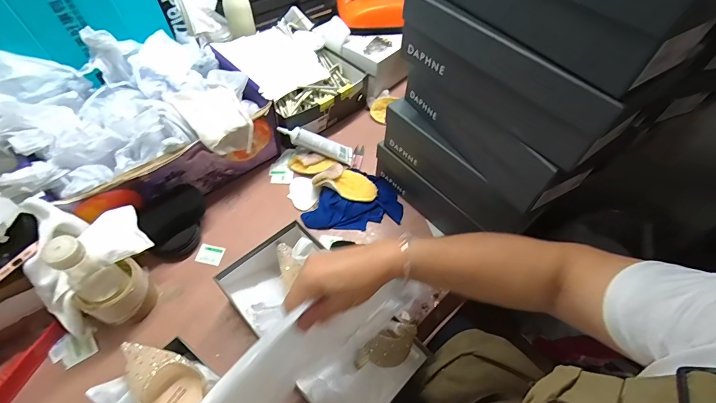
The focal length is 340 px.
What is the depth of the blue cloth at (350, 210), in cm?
71.3
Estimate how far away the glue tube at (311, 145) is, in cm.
75.5
